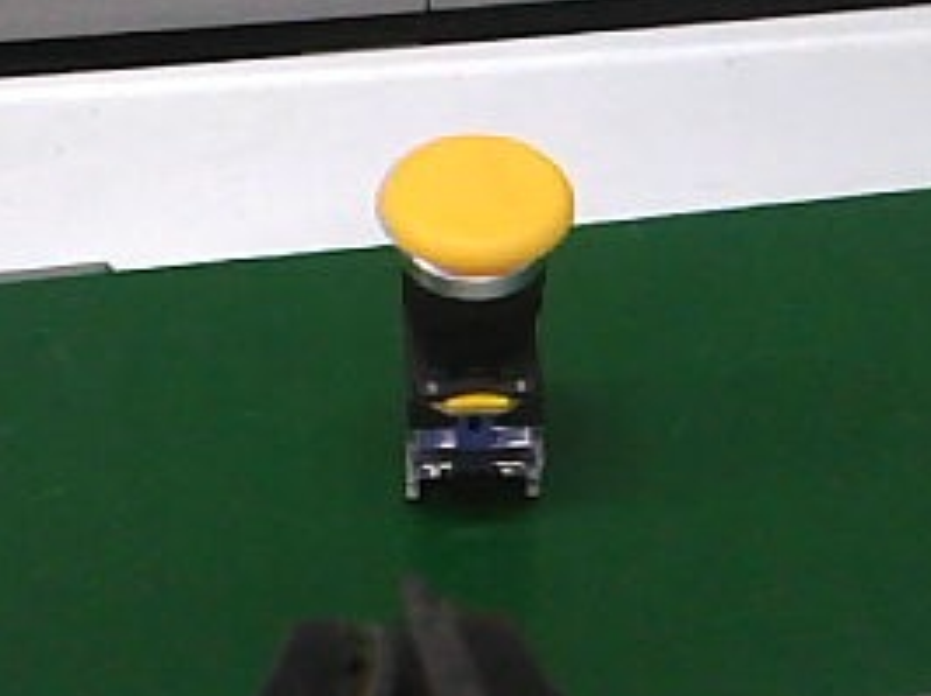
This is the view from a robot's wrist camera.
Does the yellow button located at (467,204) measure less than 8 cm from side to side? (Y/N)
Y
